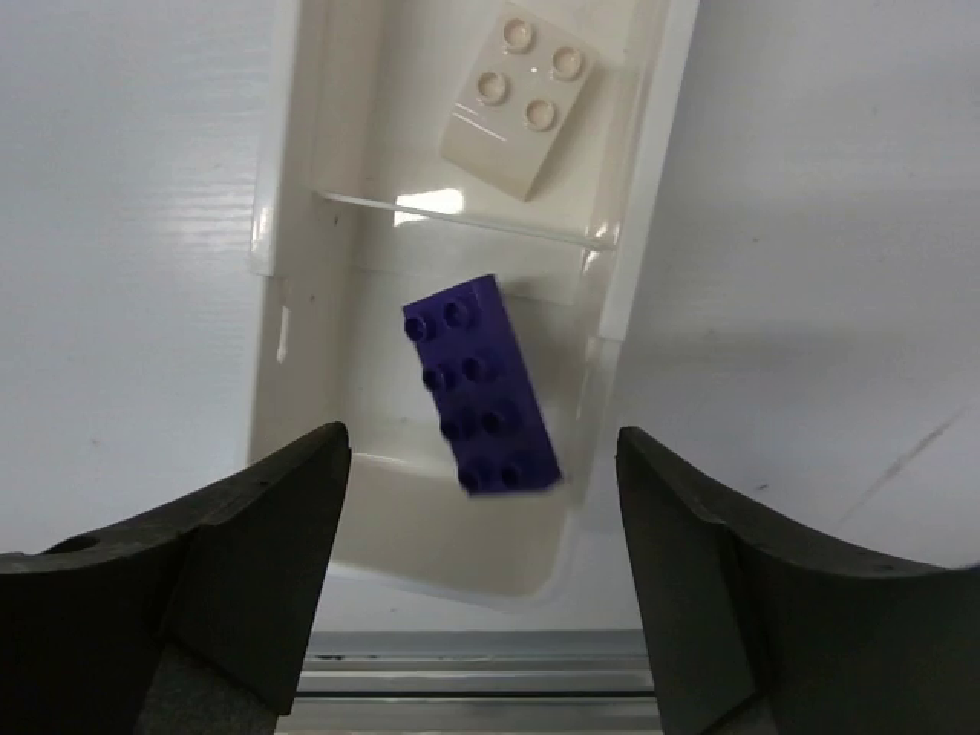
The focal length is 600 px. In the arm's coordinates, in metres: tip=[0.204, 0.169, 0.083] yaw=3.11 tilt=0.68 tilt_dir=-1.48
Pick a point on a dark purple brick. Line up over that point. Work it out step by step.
Dark purple brick: at (478, 405)
Going straight down, the gripper lands at: (488, 421)
Offset right in the picture ≈ -0.003 m
Offset up in the picture ≈ 0.005 m
Picture right, in the arm's axes = (cos(yaw), sin(yaw)) = (cos(3.11), sin(3.11)) = (-1.000, 0.032)
Picture up, in the arm's axes = (-sin(yaw), cos(yaw)) = (-0.032, -1.000)
Move = offset right · picture right + offset up · picture up = -0.003 · (-1.000, 0.032) + 0.005 · (-0.032, -1.000) = (0.003, -0.005) m
New position = tip + move = (0.204, 0.169) + (0.003, -0.005) = (0.207, 0.164) m
Length of the move = √(0.003² + (-0.005)²) = 0.006 m
Lined up to begin with (within 0.02 m)? 0.006 < 0.02, so yes
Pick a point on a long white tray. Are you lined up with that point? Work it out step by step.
Long white tray: at (293, 328)
Going straight down, the gripper lands at: (488, 421)
Offset right in the picture ≈ -0.061 m
Offset up in the picture ≈ 0.023 m
Picture right, in the arm's axes = (cos(yaw), sin(yaw)) = (cos(3.11), sin(3.11)) = (-1.000, 0.032)
Picture up, in the arm's axes = (-sin(yaw), cos(yaw)) = (-0.032, -1.000)
Move = offset right · picture right + offset up · picture up = -0.061 · (-1.000, 0.032) + 0.023 · (-0.032, -1.000) = (0.060, -0.025) m
New position = tip + move = (0.204, 0.169) + (0.060, -0.025) = (0.264, 0.144) m
Length of the move = √(0.060² + (-0.025)²) = 0.065 m
Lined up (within 0.02 m)? 0.065 ≥ 0.02, so no
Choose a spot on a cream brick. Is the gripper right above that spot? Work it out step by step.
Cream brick: at (519, 103)
Going straight down, the gripper lands at: (488, 421)
Offset right in the picture ≈ 0.004 m
Offset up in the picture ≈ 0.091 m
Picture right, in the arm's axes = (cos(yaw), sin(yaw)) = (cos(3.11), sin(3.11)) = (-1.000, 0.032)
Picture up, in the arm's axes = (-sin(yaw), cos(yaw)) = (-0.032, -1.000)
Move = offset right · picture right + offset up · picture up = 0.004 · (-1.000, 0.032) + 0.091 · (-0.032, -1.000) = (-0.007, -0.091) m
New position = tip + move = (0.204, 0.169) + (-0.007, -0.091) = (0.197, 0.078) m
Length of the move = √((-0.007)² + (-0.091)²) = 0.091 m
Lined up (within 0.02 m)? 0.091 ≥ 0.02, so no
